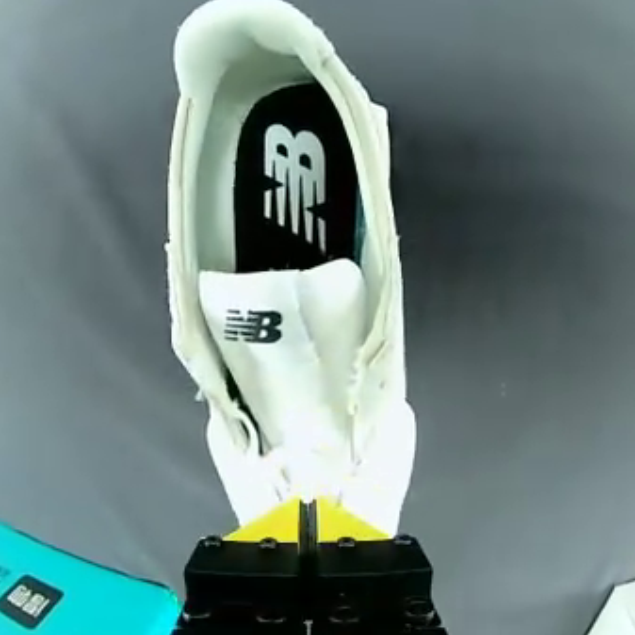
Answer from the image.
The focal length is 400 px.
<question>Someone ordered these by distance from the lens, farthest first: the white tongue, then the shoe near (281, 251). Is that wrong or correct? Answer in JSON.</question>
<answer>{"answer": "wrong"}</answer>
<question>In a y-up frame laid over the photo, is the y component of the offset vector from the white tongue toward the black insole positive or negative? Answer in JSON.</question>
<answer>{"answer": "positive"}</answer>
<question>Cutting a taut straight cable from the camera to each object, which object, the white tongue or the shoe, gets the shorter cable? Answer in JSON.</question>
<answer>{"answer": "the white tongue"}</answer>
